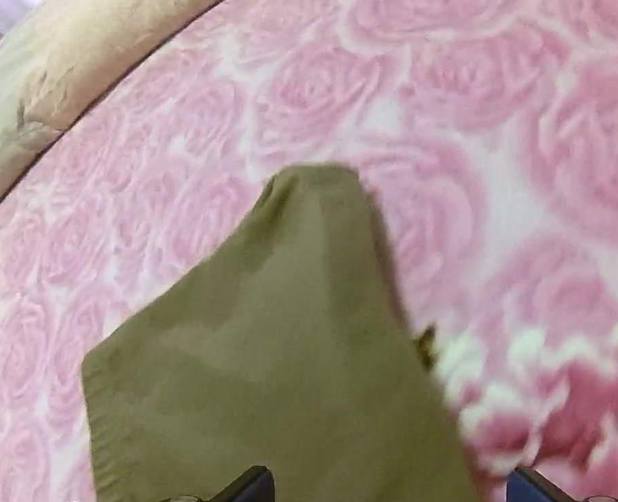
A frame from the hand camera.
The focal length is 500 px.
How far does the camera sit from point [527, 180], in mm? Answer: 257 mm.
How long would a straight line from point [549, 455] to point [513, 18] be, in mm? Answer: 304 mm.
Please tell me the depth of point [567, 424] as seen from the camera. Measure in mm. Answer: 186 mm.
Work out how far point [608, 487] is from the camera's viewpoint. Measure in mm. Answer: 164 mm.
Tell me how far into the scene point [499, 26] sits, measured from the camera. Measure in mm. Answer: 333 mm.
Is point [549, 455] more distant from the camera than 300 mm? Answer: No.
